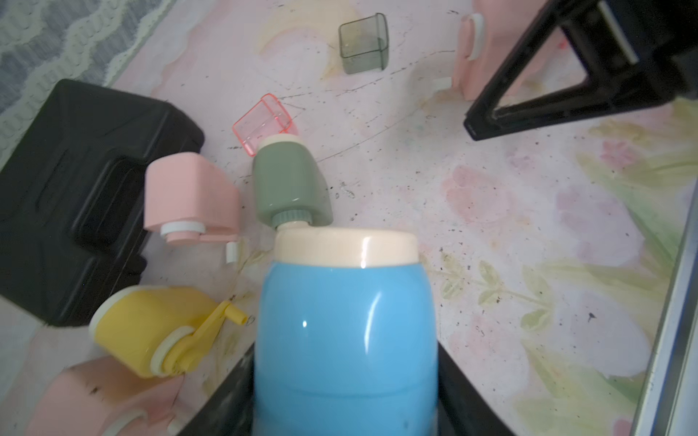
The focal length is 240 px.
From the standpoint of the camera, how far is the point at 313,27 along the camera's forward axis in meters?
0.35

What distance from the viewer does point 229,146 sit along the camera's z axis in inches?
12.49

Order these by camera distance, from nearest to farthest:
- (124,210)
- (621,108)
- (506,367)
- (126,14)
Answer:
(621,108), (506,367), (124,210), (126,14)

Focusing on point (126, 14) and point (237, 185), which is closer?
point (237, 185)

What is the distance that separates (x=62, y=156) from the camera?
269 millimetres

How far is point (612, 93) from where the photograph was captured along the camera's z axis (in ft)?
0.36

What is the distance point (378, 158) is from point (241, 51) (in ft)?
0.85

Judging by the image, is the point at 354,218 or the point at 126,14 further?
the point at 126,14

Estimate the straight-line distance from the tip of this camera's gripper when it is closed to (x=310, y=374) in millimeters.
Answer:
42

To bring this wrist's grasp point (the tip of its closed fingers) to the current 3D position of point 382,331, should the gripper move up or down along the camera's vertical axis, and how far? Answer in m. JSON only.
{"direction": "up", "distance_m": 0.023}

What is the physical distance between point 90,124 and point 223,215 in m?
0.19

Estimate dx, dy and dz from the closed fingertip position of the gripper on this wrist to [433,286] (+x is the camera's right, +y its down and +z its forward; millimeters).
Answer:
(86, 18, 141)

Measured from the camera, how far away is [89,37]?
1.200ft

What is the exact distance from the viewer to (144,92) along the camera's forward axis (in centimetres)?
36.7

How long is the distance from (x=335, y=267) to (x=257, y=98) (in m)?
0.33

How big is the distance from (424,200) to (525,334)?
0.14 metres

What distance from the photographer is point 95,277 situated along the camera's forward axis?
23.6 cm

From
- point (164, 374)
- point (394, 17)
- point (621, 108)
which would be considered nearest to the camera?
point (621, 108)

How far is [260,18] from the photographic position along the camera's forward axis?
368 millimetres

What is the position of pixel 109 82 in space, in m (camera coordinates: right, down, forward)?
(-0.385, -0.199, 0.400)

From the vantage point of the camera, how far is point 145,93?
366 millimetres

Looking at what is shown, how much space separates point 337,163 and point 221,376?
242 mm

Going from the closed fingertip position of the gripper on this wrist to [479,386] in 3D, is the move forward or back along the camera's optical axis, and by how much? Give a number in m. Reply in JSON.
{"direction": "forward", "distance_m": 0.115}

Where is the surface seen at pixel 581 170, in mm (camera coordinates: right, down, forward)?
(235, -38, 241)

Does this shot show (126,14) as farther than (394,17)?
Yes

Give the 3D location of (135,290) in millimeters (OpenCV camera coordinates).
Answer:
(-178, 63, 208)

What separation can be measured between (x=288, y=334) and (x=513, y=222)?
25.4 cm
